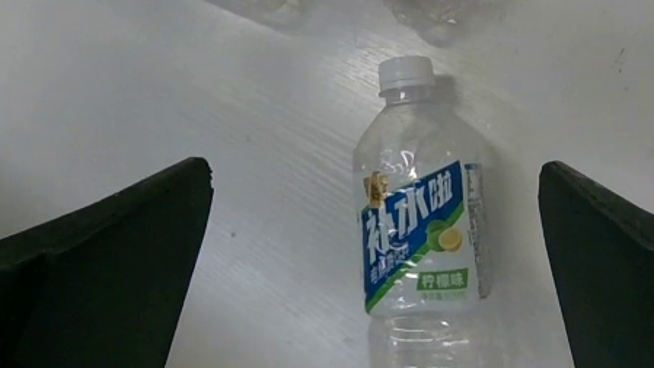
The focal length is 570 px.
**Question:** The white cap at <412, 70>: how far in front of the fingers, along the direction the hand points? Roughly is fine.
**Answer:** about 13 centimetres

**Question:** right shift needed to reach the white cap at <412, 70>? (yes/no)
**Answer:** yes

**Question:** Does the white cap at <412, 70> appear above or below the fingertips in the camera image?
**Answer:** above

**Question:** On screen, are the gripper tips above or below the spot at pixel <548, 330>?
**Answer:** above

